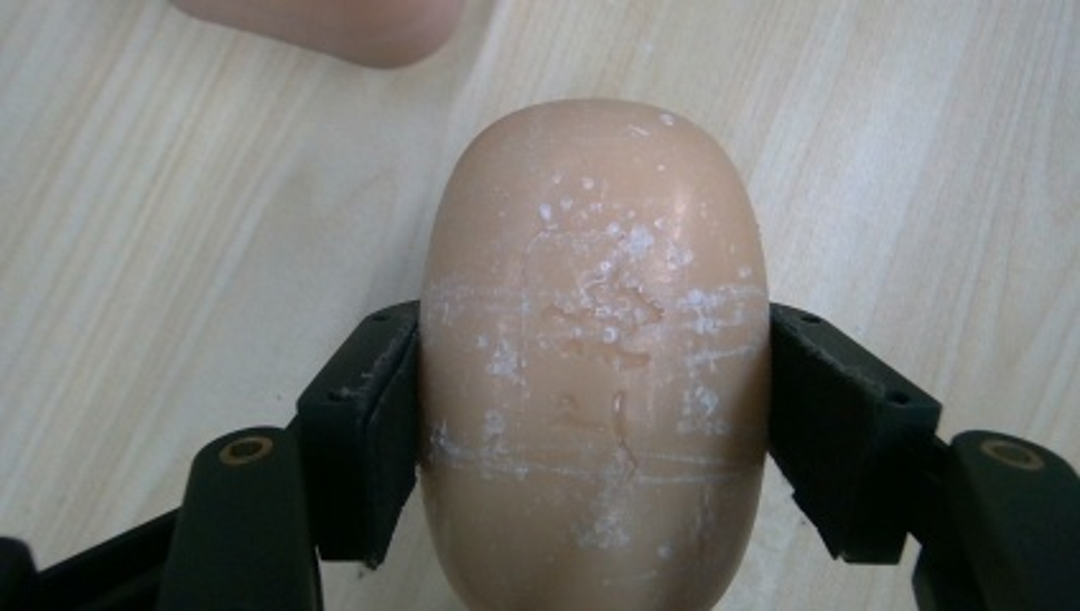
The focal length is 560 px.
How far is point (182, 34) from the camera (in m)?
0.148
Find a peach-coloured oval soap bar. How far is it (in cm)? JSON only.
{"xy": [594, 301], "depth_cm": 7.4}
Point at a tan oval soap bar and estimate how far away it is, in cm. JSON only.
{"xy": [380, 31], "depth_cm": 13.1}
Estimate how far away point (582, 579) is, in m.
0.073
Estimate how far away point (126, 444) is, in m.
0.139
